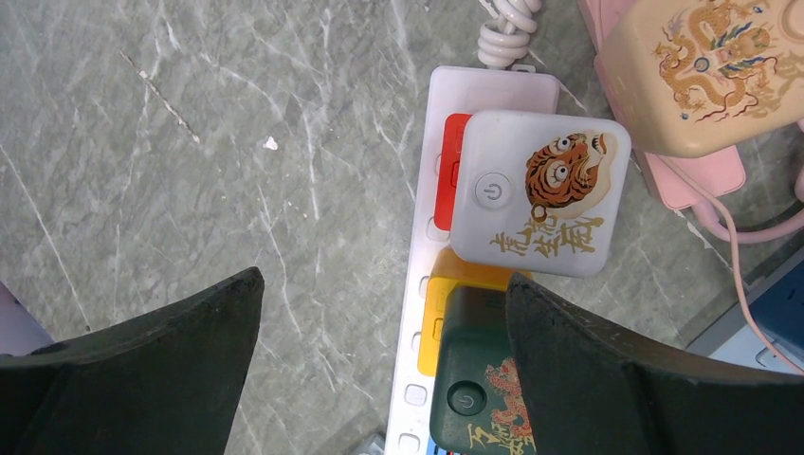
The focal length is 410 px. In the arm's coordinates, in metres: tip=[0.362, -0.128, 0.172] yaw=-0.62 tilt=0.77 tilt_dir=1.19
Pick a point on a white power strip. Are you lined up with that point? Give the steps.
White power strip: at (470, 90)
Spot straight below the gripper: (435, 230)
Gap right in the picture ≈ 0.020 m
Gap up in the picture ≈ 0.088 m
Picture right, in the arm's axes = (cos(yaw), sin(yaw)) = (cos(-0.62), sin(-0.62)) = (0.814, -0.581)
Picture up, in the arm's axes = (-sin(yaw), cos(yaw)) = (0.581, 0.814)
Move = gap right × picture right + gap up × picture up = 0.020 × (0.814, -0.581) + 0.088 × (0.581, 0.814) = (0.067, 0.060) m
Goal = tip + move = (0.362, -0.128) + (0.067, 0.060) = (0.429, -0.068) m
Distance to move = √(0.067² + 0.060²) = 0.090 m
Lined up (within 0.02 m)? 0.090 ≥ 0.02, so no
